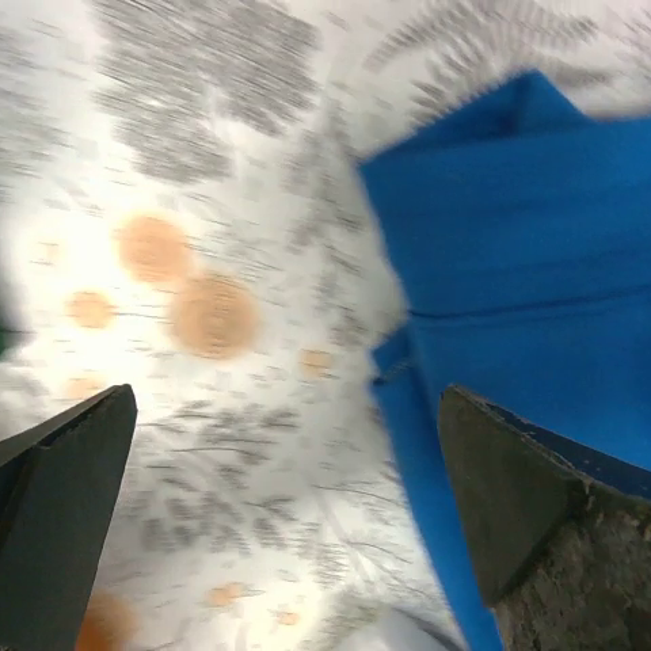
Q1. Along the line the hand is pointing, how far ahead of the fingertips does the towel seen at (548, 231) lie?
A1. 3.1 in

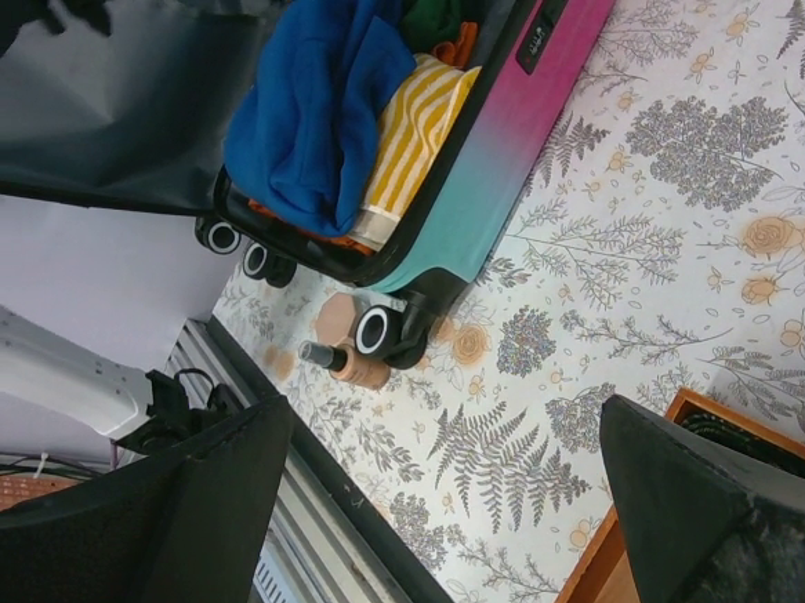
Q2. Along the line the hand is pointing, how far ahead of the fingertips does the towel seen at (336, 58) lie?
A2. 16.4 in

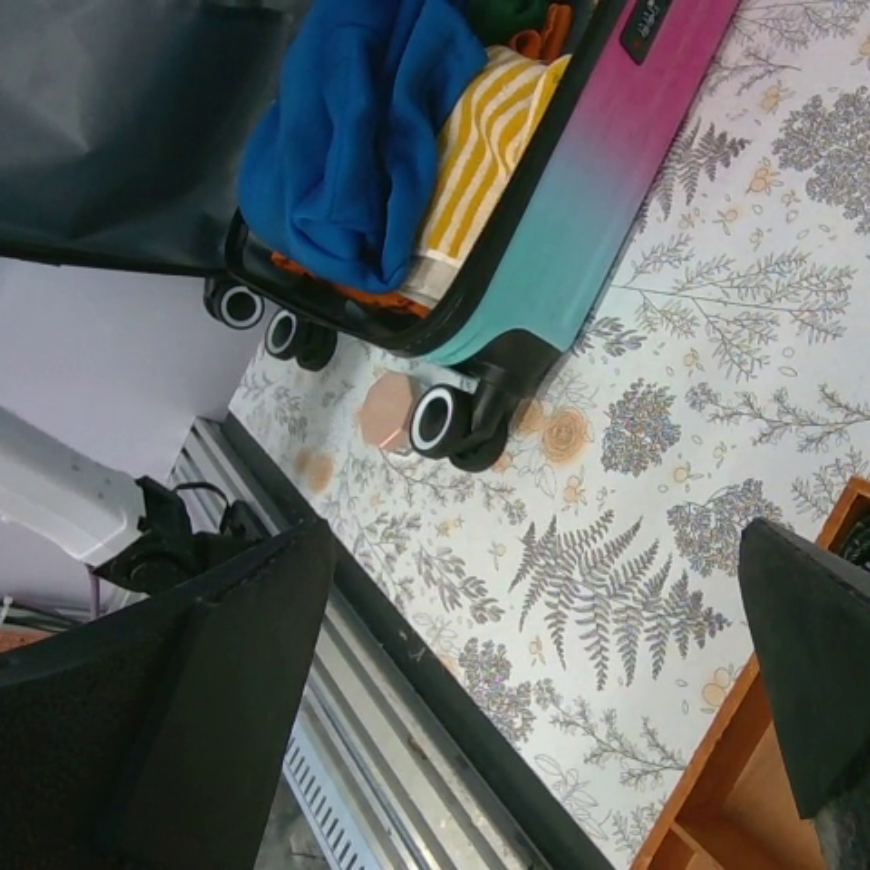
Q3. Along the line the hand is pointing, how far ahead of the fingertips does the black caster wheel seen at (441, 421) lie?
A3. 9.9 in

